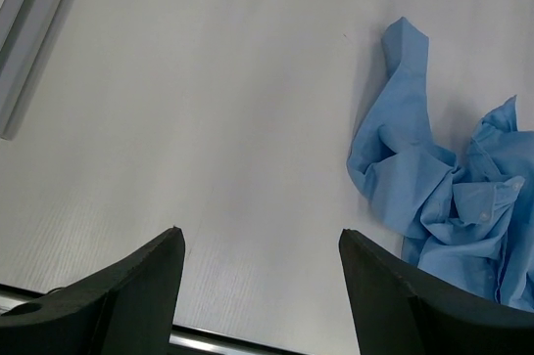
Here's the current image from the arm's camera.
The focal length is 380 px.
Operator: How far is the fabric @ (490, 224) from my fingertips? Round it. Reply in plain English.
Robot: I'd put it at 15 inches.
